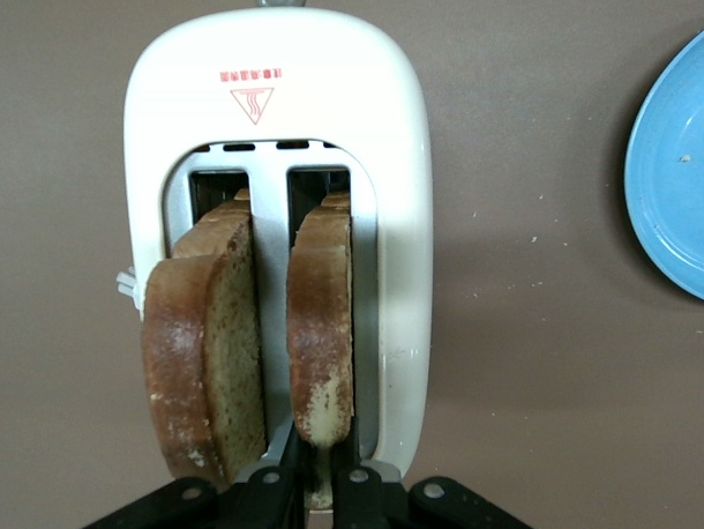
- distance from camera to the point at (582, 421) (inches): 13.6
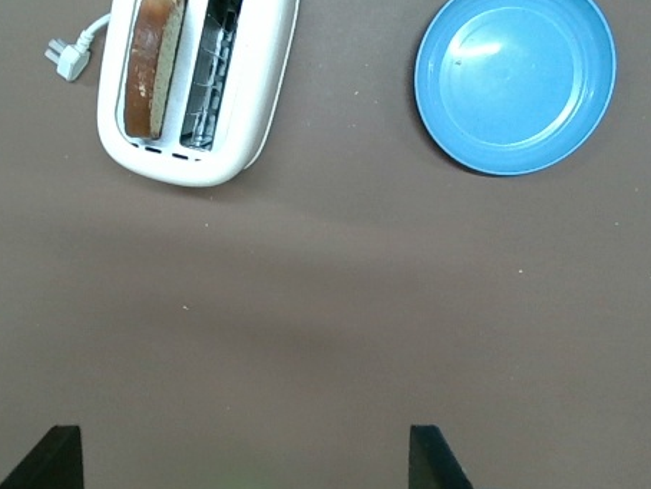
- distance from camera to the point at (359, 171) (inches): 23.6
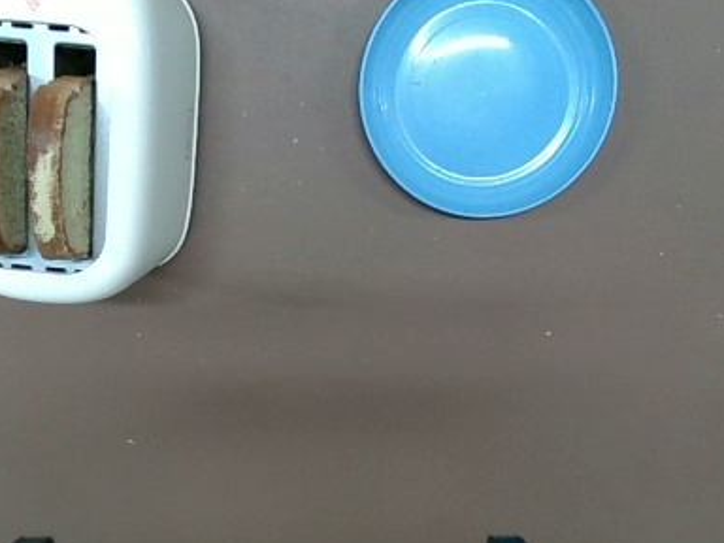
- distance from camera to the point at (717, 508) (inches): 26.7
